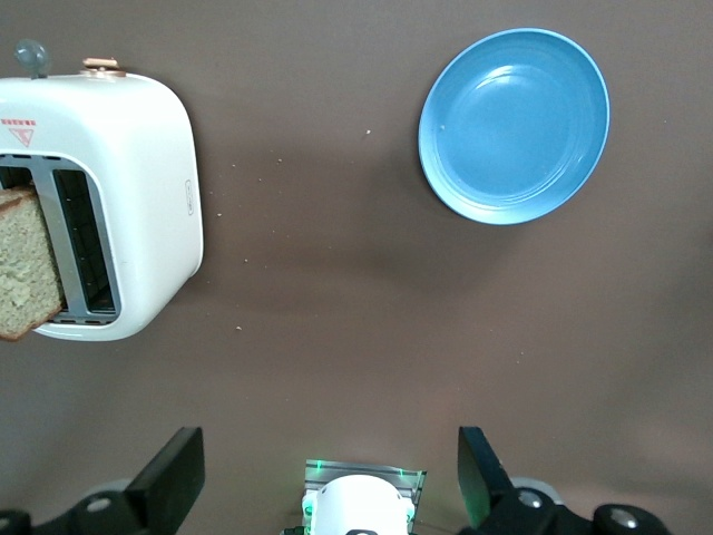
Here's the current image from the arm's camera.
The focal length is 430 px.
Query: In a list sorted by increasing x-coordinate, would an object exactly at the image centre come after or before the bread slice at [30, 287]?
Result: After.
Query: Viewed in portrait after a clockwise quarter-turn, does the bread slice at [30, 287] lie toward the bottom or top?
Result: Top.
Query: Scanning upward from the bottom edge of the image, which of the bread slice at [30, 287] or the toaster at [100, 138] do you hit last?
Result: The toaster.
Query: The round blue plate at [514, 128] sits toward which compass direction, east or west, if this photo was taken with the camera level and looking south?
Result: West.
